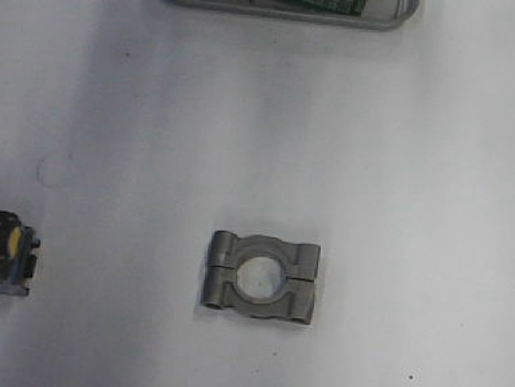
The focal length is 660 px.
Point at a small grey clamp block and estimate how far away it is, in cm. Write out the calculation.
Location: (293, 302)
Opposite edges: (207, 269), (315, 284)
Span in the image = sqrt((315 - 207)^2 + (284 - 269)^2) = 109 px
Actual span: about 5.2 cm
Depth = focal length * actual span / span in the image = 660 * 5.2 / 109 = 31.5 cm
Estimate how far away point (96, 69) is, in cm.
36.1
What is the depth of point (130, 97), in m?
0.356
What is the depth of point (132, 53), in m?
0.365
